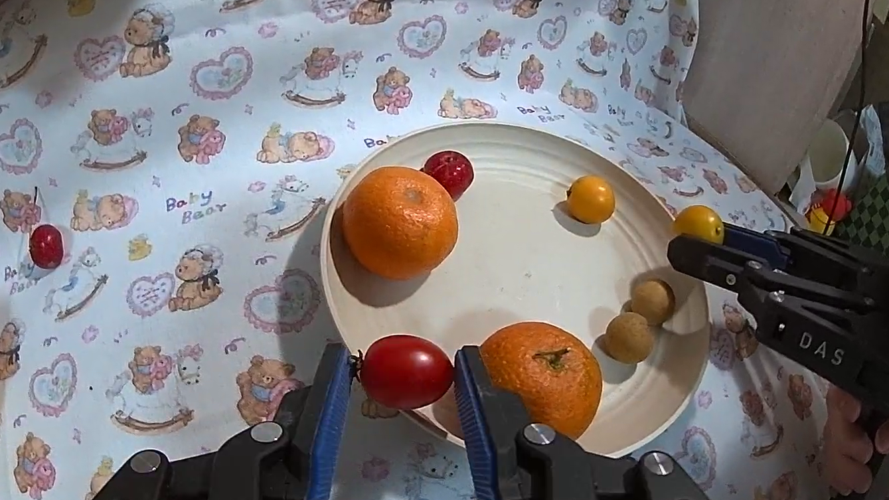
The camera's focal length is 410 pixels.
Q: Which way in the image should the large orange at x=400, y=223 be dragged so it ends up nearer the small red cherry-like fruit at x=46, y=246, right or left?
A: Left
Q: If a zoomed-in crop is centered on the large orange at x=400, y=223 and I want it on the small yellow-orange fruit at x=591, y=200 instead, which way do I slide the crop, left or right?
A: Right
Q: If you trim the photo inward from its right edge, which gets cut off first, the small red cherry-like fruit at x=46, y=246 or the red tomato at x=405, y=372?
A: The red tomato
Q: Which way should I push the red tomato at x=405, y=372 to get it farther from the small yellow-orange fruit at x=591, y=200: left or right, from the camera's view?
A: Left
